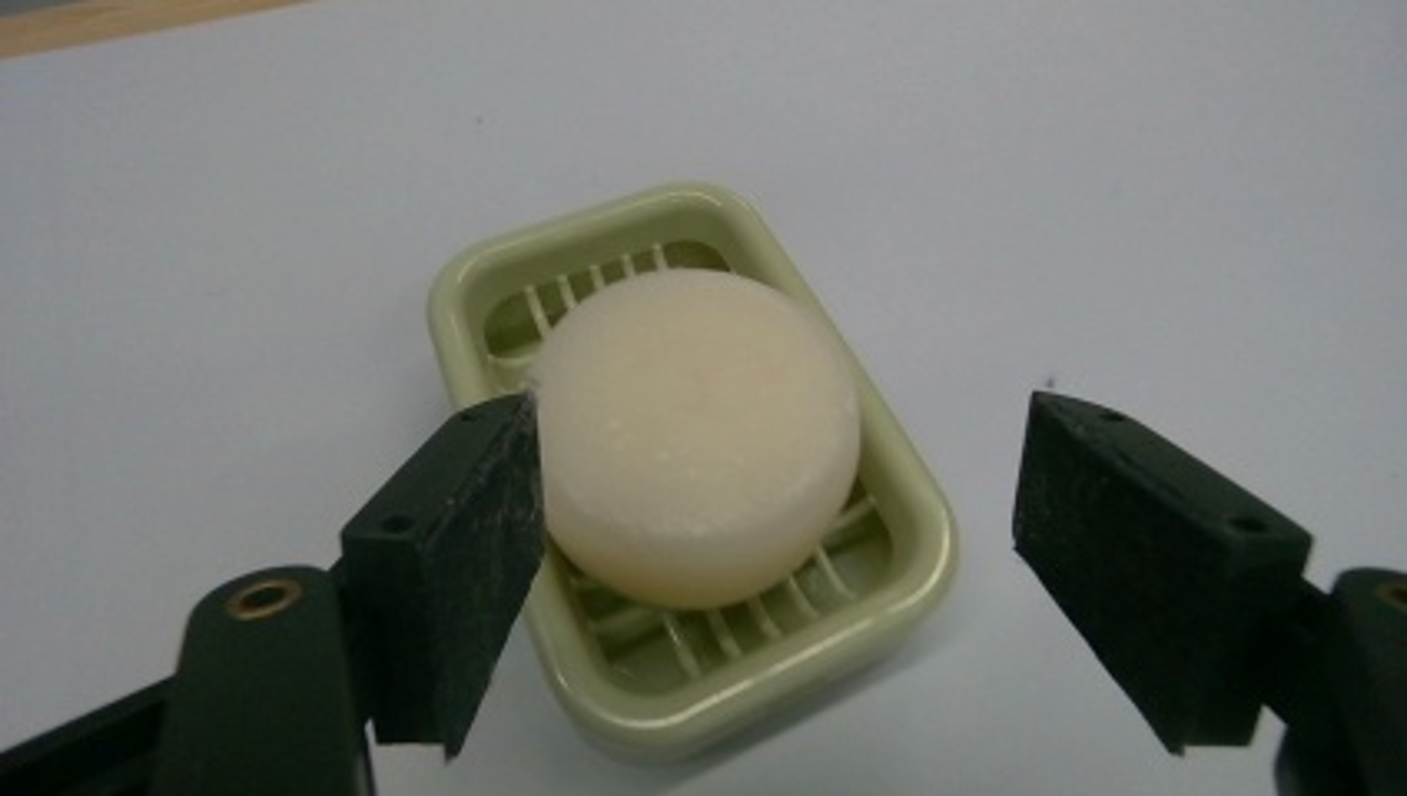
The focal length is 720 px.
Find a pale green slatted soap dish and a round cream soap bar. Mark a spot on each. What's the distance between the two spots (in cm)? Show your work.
Pale green slatted soap dish: at (897, 611), depth ≈ 13.4 cm
Round cream soap bar: at (698, 432), depth ≈ 13.3 cm
Difference across the image ≈ 5.0 cm
Depth difference = 13.4 − 13.3 = 0.1 cm
Total distance = √(difference across the image² + depth difference²) = √(5.0² + 0.1²) = 5.0 cm
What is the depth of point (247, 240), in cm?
21.6
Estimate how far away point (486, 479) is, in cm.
7.8
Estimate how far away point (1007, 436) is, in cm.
18.8
